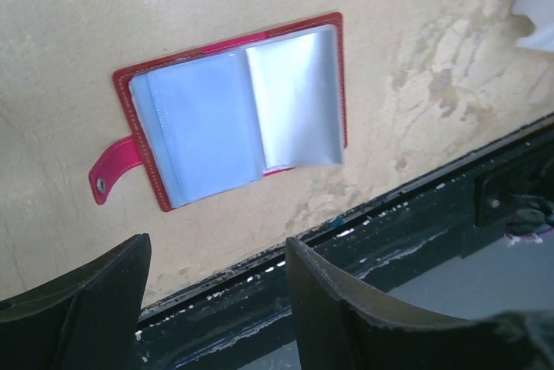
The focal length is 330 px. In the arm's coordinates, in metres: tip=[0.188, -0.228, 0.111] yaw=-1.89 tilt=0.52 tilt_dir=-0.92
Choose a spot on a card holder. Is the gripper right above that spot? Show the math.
Card holder: at (232, 104)
Where the gripper would land: (179, 169)
Gap right in the picture ≈ 0.038 m
Gap up in the picture ≈ 0.043 m
Picture right, in the arm's axes = (cos(yaw), sin(yaw)) = (cos(-1.89), sin(-1.89)) = (-0.314, -0.949)
Picture up, in the arm's axes = (-sin(yaw), cos(yaw)) = (0.949, -0.314)
Move = gap right × picture right + gap up × picture up = 0.038 × (-0.314, -0.949) + 0.043 × (0.949, -0.314) = (0.029, -0.050) m
New position = tip + move = (0.188, -0.228) + (0.029, -0.050) = (0.217, -0.278) m
Length of the move = √(0.029² + (-0.050)²) = 0.058 m
Lined up (within 0.02 m)? 0.058 ≥ 0.02, so no
